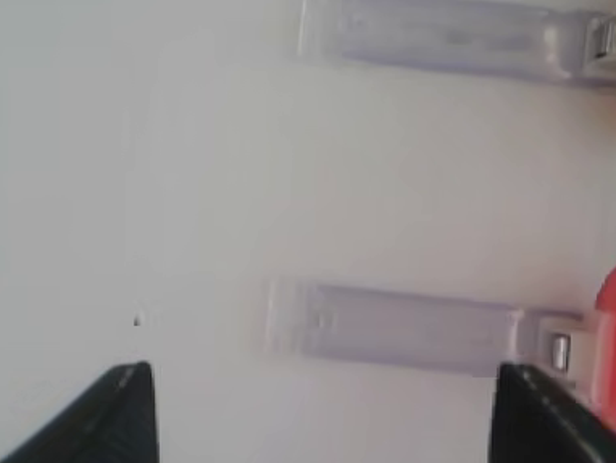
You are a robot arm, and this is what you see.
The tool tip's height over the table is 9.9 inches.
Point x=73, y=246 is 0.0 inches above the table.
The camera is 14.7 inches above the table.
